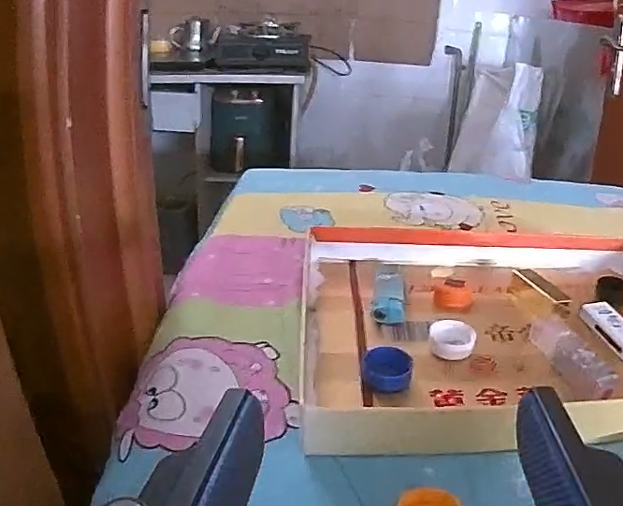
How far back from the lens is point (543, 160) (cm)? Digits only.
184.4
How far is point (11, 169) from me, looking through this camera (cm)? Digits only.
25.9
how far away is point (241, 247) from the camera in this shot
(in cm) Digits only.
51.0
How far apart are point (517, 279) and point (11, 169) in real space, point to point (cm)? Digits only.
38.5
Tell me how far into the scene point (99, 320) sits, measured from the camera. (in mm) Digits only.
322
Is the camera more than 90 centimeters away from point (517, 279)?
no
